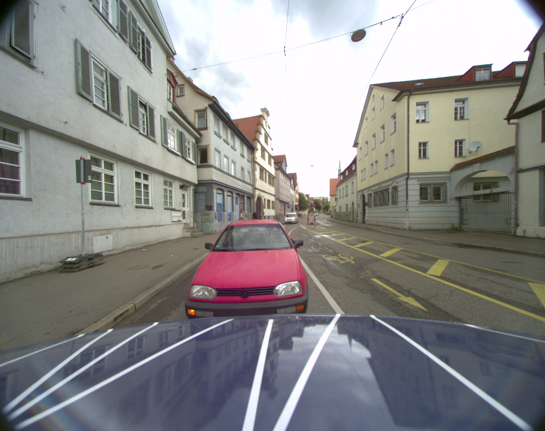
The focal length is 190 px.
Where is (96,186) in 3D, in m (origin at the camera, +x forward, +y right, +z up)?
(6.48, -5.85, 0.98)

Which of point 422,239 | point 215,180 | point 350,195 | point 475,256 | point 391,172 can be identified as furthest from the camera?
point 350,195

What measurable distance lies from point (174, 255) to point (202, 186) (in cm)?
792

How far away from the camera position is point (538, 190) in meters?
9.67

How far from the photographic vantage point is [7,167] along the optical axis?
14.9 feet

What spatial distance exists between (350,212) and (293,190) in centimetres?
2477

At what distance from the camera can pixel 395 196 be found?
17.4 metres

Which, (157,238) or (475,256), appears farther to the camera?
(157,238)

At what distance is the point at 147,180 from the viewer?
899cm

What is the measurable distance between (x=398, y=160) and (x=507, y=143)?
23.2 feet

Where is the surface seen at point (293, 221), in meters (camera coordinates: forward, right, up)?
(29.58, 3.19, -0.91)

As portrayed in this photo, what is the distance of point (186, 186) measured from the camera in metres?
12.7

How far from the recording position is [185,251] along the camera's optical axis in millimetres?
8324

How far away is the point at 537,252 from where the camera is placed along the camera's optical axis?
7277mm

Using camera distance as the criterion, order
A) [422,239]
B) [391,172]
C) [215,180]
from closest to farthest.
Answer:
[422,239], [215,180], [391,172]

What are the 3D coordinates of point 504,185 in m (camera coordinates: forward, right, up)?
(14.67, 17.55, 2.28)

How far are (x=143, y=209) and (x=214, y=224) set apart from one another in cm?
582

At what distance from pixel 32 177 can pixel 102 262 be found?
288 centimetres

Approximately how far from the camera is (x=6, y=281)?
411 cm

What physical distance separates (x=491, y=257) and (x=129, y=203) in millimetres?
13841

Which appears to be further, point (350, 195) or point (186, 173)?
point (350, 195)

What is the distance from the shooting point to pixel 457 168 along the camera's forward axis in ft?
47.9
